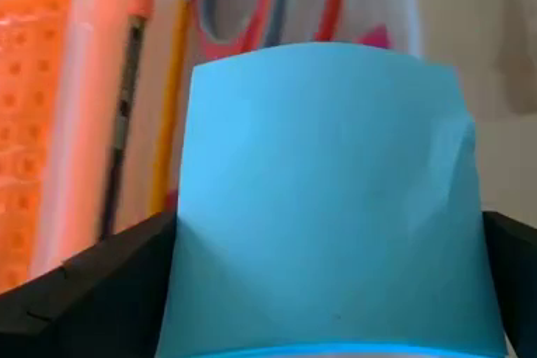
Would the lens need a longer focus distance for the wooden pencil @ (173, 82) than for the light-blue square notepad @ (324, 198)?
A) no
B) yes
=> B) yes
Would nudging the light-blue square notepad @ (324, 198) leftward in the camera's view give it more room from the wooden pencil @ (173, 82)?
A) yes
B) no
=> B) no
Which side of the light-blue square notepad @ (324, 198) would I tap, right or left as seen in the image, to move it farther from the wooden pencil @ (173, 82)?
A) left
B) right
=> A) left
